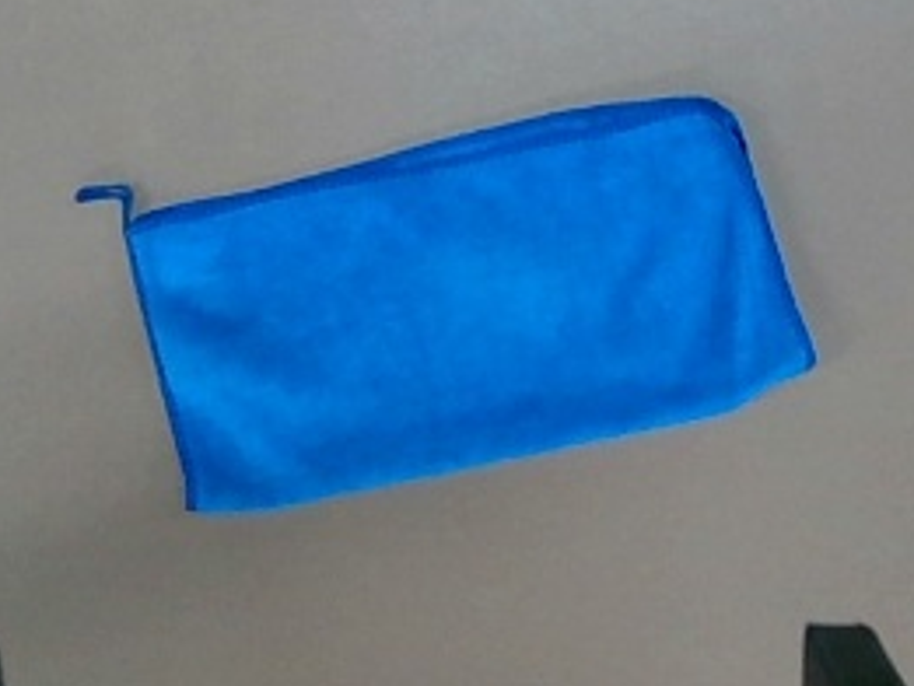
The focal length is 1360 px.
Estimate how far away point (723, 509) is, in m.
0.642
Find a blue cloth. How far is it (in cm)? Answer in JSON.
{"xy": [513, 292], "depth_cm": 63.1}
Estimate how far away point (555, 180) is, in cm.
62.7
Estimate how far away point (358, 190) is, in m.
0.628
